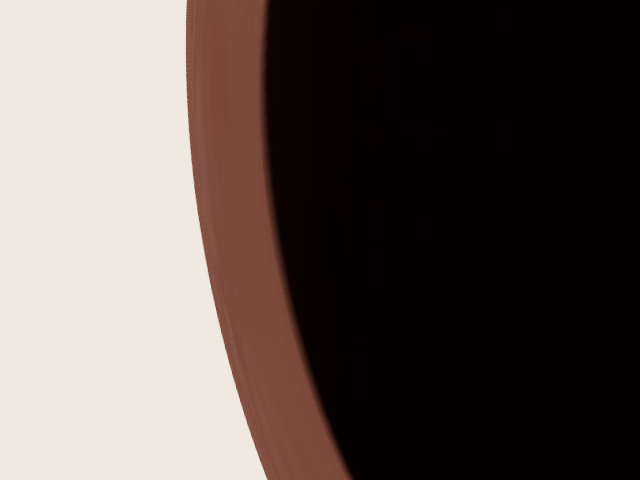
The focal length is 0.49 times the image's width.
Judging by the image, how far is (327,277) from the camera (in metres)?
0.28

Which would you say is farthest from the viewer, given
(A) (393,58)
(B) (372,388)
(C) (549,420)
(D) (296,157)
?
(D) (296,157)

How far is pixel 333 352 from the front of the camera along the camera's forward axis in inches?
11.94

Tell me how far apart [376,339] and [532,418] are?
130 millimetres

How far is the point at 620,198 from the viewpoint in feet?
0.20

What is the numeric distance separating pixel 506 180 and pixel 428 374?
0.387 feet

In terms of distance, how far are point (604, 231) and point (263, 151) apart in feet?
1.39

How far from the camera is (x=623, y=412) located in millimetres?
58

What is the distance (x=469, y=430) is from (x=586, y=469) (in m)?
0.07

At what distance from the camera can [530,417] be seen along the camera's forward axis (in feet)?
0.32

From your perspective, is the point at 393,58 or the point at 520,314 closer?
the point at 520,314

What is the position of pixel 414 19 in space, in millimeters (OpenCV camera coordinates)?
(46, -108, 122)

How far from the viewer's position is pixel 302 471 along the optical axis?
0.096ft

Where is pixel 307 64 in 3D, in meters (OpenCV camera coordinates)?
(-0.011, -0.154, 0.246)

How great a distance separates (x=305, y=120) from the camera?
0.27 m

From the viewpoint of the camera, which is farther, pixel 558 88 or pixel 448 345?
pixel 448 345

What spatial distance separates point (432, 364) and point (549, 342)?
0.259 ft

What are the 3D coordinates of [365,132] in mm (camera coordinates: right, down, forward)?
(28, -67, 186)

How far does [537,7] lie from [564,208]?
2.75 inches

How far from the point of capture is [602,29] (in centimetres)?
5.0

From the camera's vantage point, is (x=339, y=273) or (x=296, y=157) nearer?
(x=339, y=273)

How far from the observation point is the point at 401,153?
0.518ft

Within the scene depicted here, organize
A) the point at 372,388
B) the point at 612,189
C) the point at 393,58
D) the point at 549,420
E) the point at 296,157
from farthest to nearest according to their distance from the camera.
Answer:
the point at 296,157
the point at 372,388
the point at 393,58
the point at 549,420
the point at 612,189
